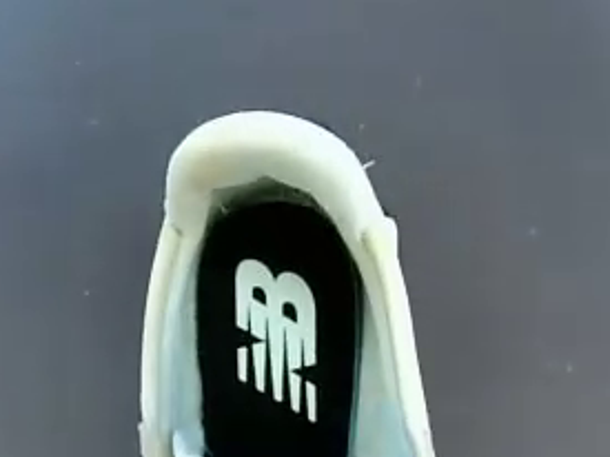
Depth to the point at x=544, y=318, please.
Looks like 8.1 in.
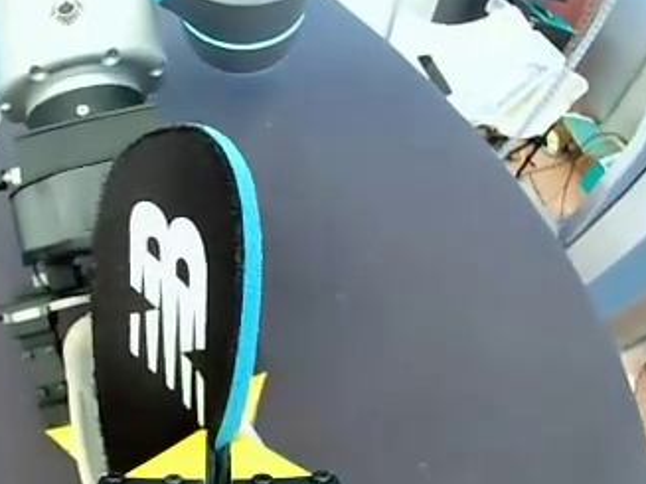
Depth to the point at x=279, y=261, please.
Looks like 12.0 in.
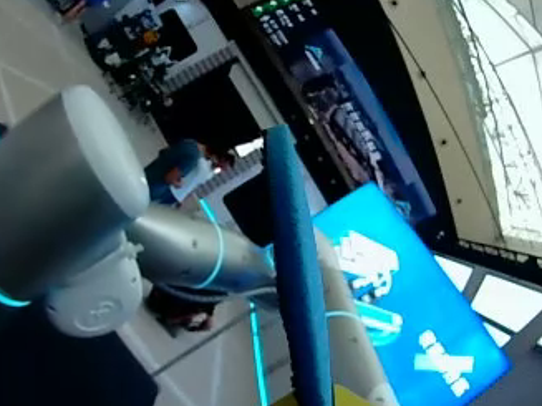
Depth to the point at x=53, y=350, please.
Looks like 24.4 in.
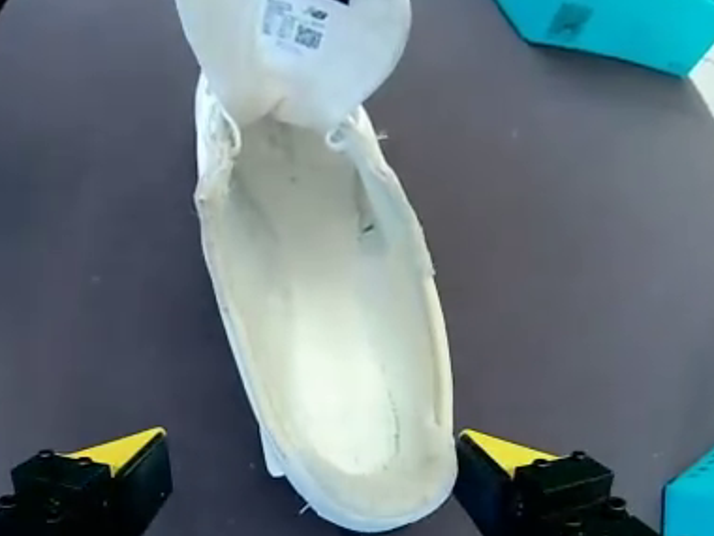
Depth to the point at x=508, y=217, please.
Looks like 10.0 in.
